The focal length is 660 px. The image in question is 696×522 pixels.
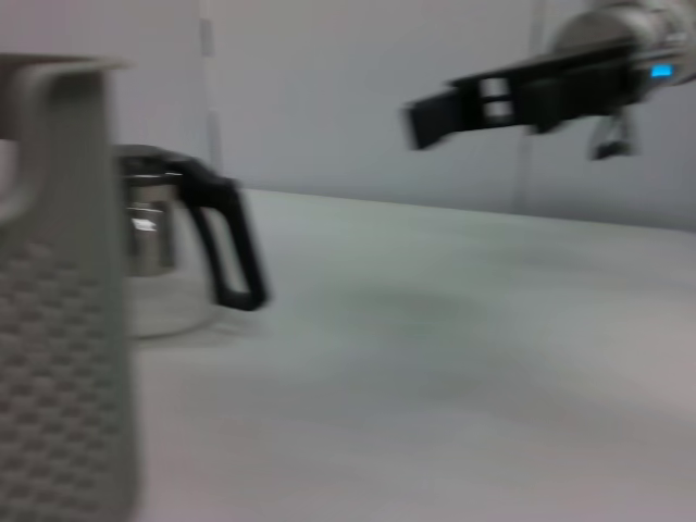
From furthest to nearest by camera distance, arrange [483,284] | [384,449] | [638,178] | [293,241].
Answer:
1. [638,178]
2. [293,241]
3. [483,284]
4. [384,449]

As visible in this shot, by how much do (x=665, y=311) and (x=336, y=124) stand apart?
0.453 meters

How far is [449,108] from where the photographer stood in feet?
0.975

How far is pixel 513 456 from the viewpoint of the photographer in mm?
348

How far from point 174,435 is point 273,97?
1.862 ft

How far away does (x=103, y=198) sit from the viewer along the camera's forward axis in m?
0.241

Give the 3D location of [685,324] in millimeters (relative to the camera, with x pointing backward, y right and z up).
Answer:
(-511, 263, -45)

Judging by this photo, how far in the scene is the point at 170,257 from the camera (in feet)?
1.556

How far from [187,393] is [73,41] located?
1.972 feet

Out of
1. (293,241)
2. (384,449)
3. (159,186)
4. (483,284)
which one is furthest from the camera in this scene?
(293,241)

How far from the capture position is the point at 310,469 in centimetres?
33.5

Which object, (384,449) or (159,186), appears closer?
(384,449)

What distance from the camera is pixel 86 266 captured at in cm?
23.5

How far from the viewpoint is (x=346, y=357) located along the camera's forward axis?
445 millimetres

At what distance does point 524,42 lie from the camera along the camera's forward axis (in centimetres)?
76.1

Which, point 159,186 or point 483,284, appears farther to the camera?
point 483,284

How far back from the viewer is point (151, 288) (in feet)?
1.712

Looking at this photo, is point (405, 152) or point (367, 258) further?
point (405, 152)

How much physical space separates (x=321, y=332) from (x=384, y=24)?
0.456 m

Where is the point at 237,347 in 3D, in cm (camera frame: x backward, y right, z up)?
(-45.6, -7.1, -5.6)

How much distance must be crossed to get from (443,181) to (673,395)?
459 millimetres

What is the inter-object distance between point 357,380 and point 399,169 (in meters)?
0.462

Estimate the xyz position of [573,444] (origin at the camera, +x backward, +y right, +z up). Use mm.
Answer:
(-360, 125, -96)
